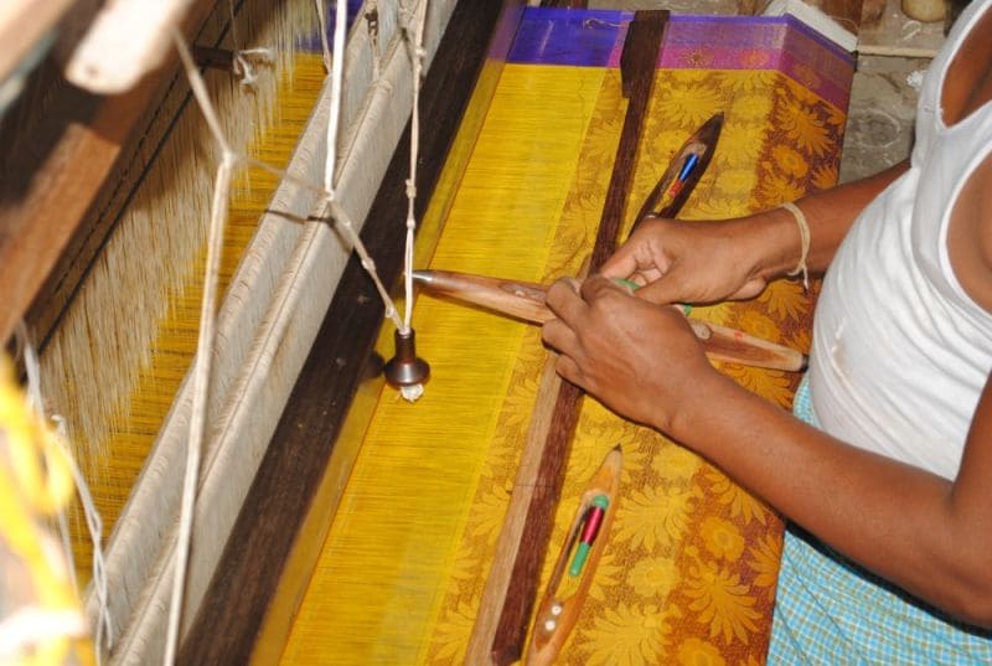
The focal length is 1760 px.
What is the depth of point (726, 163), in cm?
137.9
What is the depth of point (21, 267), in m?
0.739
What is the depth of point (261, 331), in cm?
105.4
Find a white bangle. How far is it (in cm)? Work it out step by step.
Location: (802, 243)
Opposite edges: (794, 204), (807, 290)
Apparent span = sqrt((807 - 794)^2 + (290 - 204)^2) = 87 px
Real span: about 6.3 cm
Distance from the camera = focal length * real span / apparent span = 1760 * 6.3 / 87 = 127.4 cm
